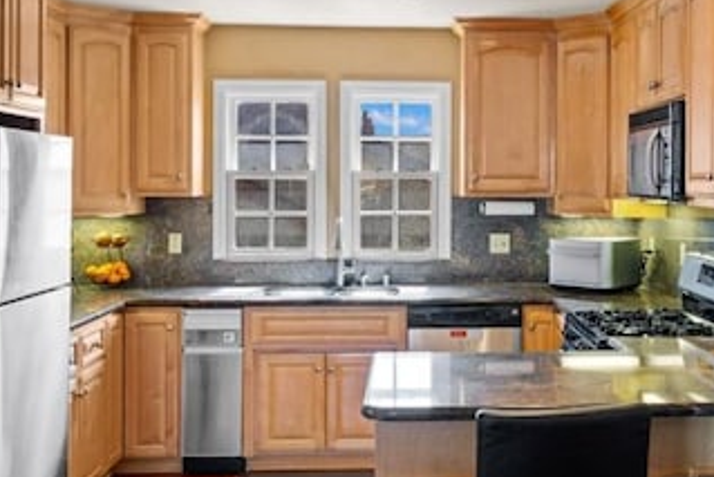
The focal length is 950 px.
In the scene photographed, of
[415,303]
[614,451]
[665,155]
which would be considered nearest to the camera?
[614,451]

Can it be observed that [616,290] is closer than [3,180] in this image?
No

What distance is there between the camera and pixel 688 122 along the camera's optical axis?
3.50 m

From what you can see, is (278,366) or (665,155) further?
(278,366)

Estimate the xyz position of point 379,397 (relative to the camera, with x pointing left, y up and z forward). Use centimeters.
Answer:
(-6, -43, 260)

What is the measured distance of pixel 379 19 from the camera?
5.02 metres

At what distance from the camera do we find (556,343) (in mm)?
4724

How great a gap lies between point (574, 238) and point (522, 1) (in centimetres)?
144

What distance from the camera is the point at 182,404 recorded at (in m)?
4.93

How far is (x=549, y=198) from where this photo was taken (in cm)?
532

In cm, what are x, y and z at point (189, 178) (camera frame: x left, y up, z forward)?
(87, 32, 516)

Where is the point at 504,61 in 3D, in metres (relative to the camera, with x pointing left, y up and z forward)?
(-0.80, 0.95, 5.06)

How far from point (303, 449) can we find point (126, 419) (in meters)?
0.88

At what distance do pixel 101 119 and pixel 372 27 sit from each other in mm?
1531

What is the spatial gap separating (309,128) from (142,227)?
1.08 meters

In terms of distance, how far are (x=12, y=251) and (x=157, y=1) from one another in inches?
74.8

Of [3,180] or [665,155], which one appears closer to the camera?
[3,180]

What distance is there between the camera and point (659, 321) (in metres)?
3.90

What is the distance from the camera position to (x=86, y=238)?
5440mm

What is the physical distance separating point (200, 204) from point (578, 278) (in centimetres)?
215

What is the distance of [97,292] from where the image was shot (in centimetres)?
524

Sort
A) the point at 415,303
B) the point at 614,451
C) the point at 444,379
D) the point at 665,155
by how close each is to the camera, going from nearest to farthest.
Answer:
the point at 614,451 → the point at 444,379 → the point at 665,155 → the point at 415,303

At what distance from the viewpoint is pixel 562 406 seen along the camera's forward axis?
248cm
